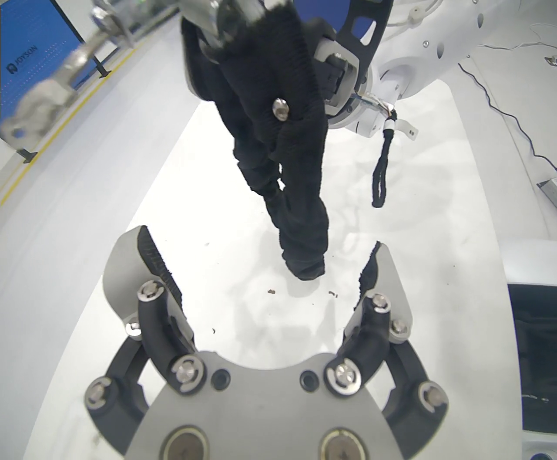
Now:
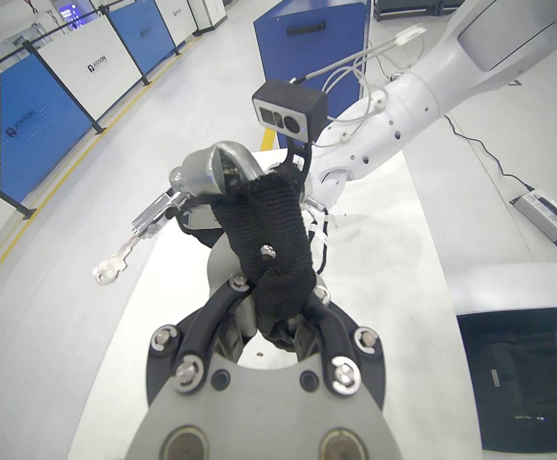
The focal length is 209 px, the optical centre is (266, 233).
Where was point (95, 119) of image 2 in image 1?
[100, 61]
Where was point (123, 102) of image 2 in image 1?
hidden
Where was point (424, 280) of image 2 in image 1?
[471, 226]
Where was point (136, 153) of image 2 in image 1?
[141, 99]
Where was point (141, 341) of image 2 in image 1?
hidden
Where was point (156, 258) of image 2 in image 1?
[156, 187]
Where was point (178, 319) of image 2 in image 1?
[178, 249]
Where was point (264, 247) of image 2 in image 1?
moved
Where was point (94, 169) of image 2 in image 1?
[97, 114]
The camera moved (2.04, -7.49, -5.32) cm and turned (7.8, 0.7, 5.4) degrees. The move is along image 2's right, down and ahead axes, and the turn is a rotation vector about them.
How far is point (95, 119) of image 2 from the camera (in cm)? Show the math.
In image 1: (100, 61)
Lens distortion: too large to triangulate
Depth by eye: about 275.9 cm
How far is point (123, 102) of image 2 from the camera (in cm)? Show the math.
In image 1: hidden, so can't triangulate
Depth by eye: about 321.4 cm
